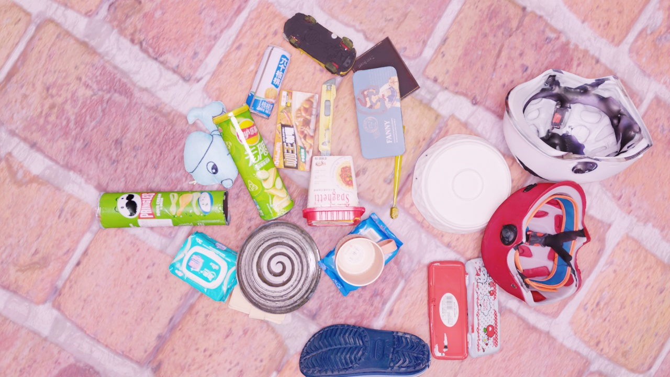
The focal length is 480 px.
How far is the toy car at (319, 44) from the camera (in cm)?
93.8
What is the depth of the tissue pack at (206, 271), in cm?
92.5
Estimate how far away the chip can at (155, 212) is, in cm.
91.5
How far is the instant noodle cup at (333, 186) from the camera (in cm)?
91.8
